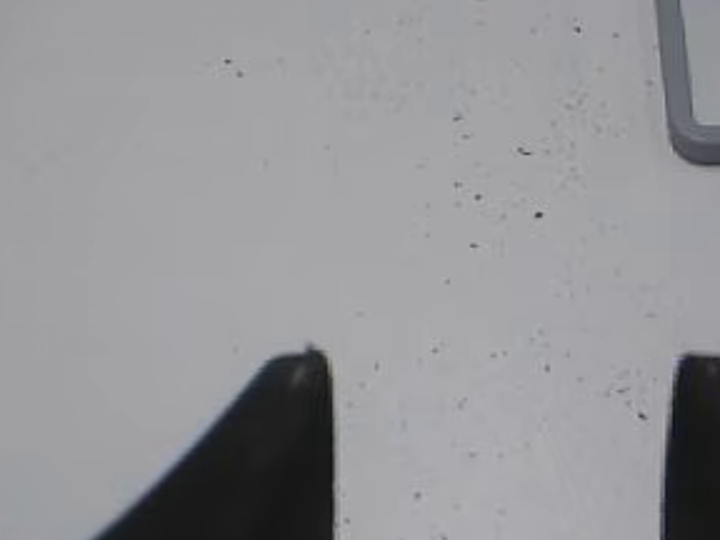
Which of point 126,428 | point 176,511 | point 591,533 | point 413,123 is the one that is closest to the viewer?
point 176,511

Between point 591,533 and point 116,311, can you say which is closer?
point 591,533

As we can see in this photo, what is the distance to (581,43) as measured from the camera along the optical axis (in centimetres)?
41.2

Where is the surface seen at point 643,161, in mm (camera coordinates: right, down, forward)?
(90, -34, 385)

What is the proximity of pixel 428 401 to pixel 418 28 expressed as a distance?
0.462 feet

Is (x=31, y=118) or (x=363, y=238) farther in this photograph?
(x=31, y=118)

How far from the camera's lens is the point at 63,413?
1.216 feet

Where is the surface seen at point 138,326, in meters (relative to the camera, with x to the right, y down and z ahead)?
(-0.066, 0.016, 0.381)

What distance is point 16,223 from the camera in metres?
0.41

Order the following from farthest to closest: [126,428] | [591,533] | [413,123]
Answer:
[413,123] > [126,428] > [591,533]

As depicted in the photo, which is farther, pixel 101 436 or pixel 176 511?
pixel 101 436

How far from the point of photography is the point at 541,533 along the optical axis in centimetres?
33.1

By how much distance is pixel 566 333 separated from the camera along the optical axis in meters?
0.36

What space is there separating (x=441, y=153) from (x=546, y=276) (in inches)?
2.24

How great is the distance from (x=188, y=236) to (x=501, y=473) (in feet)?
0.41

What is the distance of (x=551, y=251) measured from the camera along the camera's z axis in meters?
0.37

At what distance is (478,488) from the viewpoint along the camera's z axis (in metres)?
0.34

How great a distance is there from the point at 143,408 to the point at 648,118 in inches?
7.08

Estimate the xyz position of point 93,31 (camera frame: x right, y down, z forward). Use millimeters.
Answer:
(-96, -86, 448)

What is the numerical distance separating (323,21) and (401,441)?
16.1cm

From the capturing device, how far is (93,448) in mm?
363

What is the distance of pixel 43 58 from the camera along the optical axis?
0.44 meters

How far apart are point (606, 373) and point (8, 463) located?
169mm
